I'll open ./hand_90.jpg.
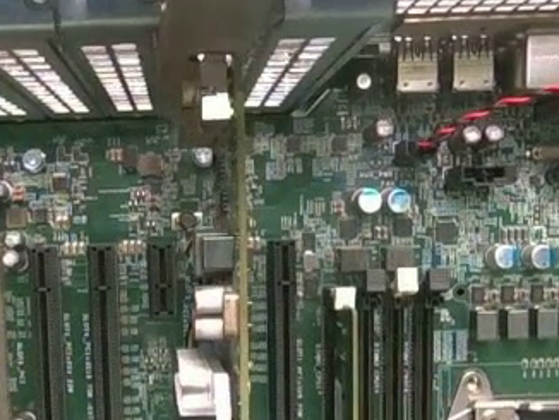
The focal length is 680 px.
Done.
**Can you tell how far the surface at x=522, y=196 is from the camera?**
About 24.9 cm.

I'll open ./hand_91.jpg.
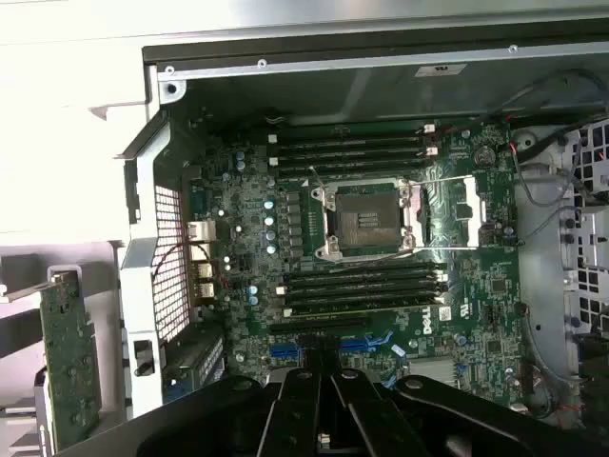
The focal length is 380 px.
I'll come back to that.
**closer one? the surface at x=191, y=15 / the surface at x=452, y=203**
The surface at x=191, y=15.

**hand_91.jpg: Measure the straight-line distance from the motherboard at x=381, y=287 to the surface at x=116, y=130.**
About 25.5 cm.

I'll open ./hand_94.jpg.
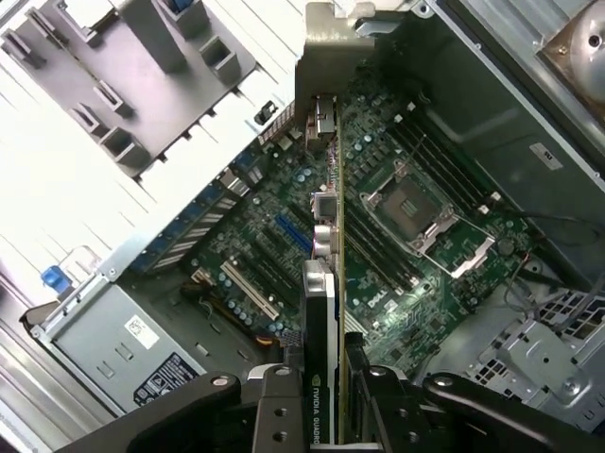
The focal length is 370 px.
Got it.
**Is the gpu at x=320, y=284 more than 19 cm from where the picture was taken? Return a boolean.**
False

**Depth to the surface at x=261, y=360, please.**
About 40.7 cm.

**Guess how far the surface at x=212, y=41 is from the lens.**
About 40.2 cm.

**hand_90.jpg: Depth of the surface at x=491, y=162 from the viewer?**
About 24.7 cm.

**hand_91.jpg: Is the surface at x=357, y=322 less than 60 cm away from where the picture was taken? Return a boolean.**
True

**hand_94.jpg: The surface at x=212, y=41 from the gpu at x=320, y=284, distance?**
About 36.5 cm.

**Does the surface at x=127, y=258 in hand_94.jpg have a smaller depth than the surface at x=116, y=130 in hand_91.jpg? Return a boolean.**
False

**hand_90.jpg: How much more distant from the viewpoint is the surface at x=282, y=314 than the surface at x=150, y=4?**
About 11.0 cm.

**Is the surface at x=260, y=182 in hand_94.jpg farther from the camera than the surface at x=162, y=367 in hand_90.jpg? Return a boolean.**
True

